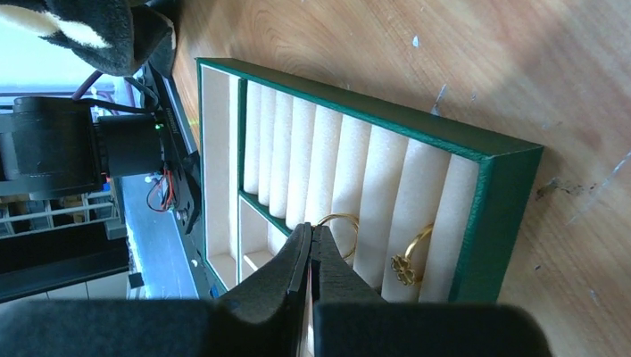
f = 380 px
how about the point at (x=525, y=253), is it farther than 5.9 cm from the camera
(Y/N)
Y
how about the point at (x=294, y=299), is it farther than 4.4 cm from the camera
(Y/N)
Y
how about the point at (x=256, y=42), is it farther than 30 cm from the camera
(Y/N)
N
how about the point at (x=590, y=107), is it farther than 5 cm from the camera
(Y/N)
Y
how about the point at (x=619, y=147), is it farther than 4 cm from the camera
(Y/N)
Y
how about the point at (x=485, y=69), is it farther than 20 cm from the camera
(Y/N)
N
Estimate how far from the lens the point at (x=431, y=232) is.
12.4 cm
What distance separates the point at (x=294, y=299) from the point at (x=590, y=107)?
8.3 cm
